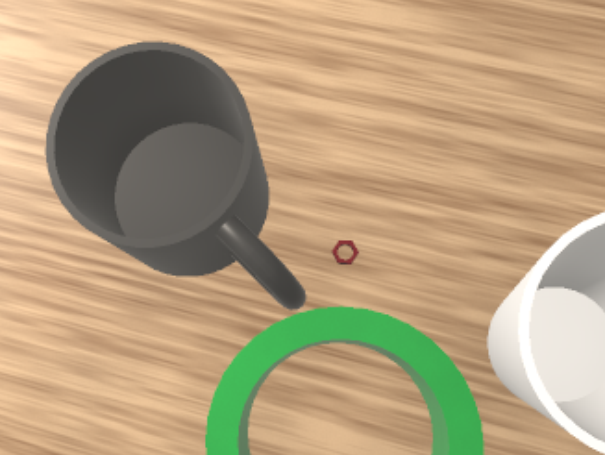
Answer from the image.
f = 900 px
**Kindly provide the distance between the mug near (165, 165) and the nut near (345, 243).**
3.3 inches

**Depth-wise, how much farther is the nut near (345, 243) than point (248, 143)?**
3.4 inches

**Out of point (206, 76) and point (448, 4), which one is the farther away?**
point (448, 4)

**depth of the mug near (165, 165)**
15.5 inches

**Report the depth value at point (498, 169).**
15.5 inches

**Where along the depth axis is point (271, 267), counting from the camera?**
12.1 inches

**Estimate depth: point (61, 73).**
15.9 inches

